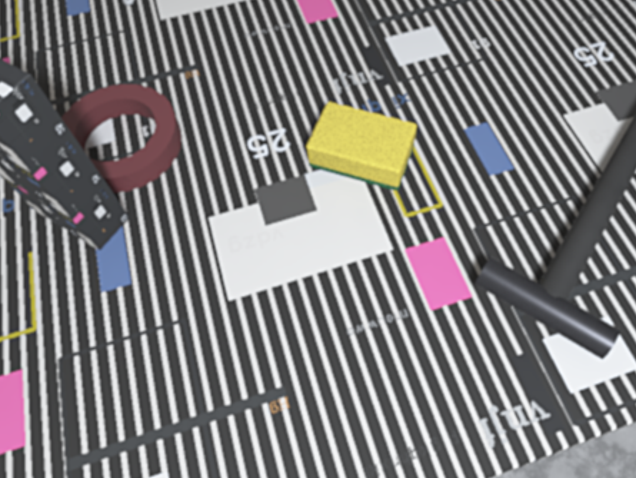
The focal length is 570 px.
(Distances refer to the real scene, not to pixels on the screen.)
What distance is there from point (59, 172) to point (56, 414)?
0.599 feet

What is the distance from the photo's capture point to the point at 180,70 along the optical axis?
0.61 meters

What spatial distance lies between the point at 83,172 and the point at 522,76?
43.2 centimetres

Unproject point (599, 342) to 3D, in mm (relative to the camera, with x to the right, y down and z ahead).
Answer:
(212, 78, 424)

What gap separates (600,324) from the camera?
1.406ft

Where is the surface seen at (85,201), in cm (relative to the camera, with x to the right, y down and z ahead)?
(-18.6, -3.1, 47.0)

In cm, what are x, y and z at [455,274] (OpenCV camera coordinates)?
(11.7, 2.9, 48.4)

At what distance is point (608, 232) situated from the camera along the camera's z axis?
492 mm

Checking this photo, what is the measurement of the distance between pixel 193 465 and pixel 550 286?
0.30 metres

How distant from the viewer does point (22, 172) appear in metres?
0.43

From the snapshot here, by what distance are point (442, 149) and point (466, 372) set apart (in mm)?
215

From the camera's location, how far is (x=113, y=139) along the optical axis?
0.58 m

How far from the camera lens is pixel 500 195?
517 mm

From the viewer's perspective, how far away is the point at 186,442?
437 mm

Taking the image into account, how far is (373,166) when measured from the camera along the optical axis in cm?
50.5

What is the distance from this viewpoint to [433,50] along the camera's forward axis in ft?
1.99
